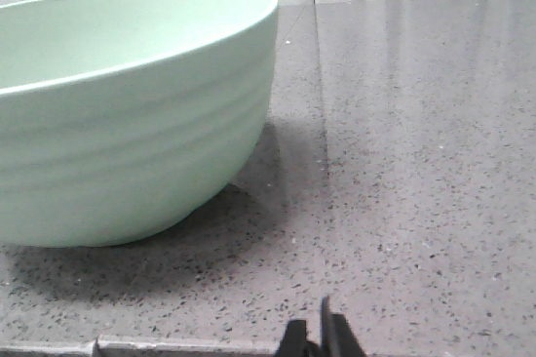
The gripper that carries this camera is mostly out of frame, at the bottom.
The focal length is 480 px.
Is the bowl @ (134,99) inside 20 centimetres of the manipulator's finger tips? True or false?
True.
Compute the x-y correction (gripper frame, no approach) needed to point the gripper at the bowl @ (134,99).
Left: 6.1 centimetres, then up: 5.3 centimetres.
